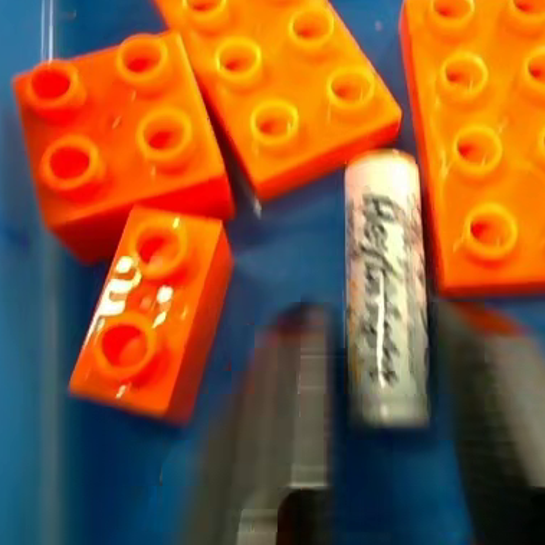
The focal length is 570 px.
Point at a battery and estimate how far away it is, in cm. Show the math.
Position in the image: (384, 250)
Opposite edges: (380, 150), (390, 426)
Apparent size = √((390 − 380)² + (426 − 150)²) = 276 px
Physical size ≈ 5.0 cm
Depth = focal length × physical size ÷ apparent size = 570 × 5.0 ÷ 276 = 10.3 cm
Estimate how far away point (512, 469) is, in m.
0.062
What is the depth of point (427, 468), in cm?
9.5
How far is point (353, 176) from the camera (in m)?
0.106
